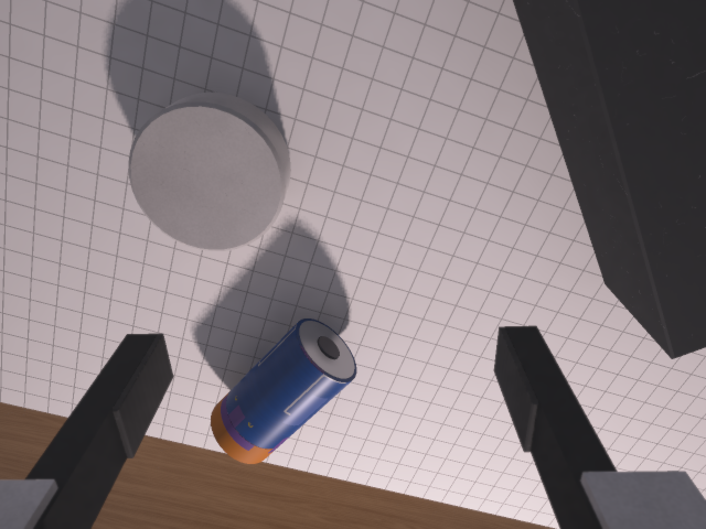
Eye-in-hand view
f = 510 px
(1) I'd like to know the distance between the spot at (x=10, y=114) and the cylinder seen at (x=210, y=171). Use cm. No need to be exact. Write numbers in words.
Solution: Eight centimetres.
(2) Distance of the battery seen at (x=282, y=391) relative to the spot at (x=51, y=427) in cm? No need to be exact. Write numbers in words.
Solution: One hundred thirty centimetres.
(3) i need the depth for the cylinder seen at (x=210, y=171)
Use cm. No need to be exact. Write numbers in words.
Solution: Seventeen centimetres.
(4) Please determine how far apart the spot at (x=239, y=401) and the spot at (x=280, y=150) are. Use cm. No need to be exact. Write numbers in words.
Solution: Eleven centimetres.
(5) So is the spot at (x=383, y=39) further from the camera than 30 centimetres, would you say? Reply YES or NO.
Solution: NO.
(6) How far into the scene is the battery seen at (x=282, y=391), counting from the camera in cm? No need to be exact. Write numbers in words.
Solution: Twenty centimetres.
(7) Which of the spot at (x=51, y=427) and the spot at (x=183, y=135) is at the front, depth-wise?
Solution: The spot at (x=183, y=135).
(8) How much distance separates the camera from the spot at (x=239, y=401) in cm? No need to be exact. Write numbers in words.
Solution: Twenty-one centimetres.
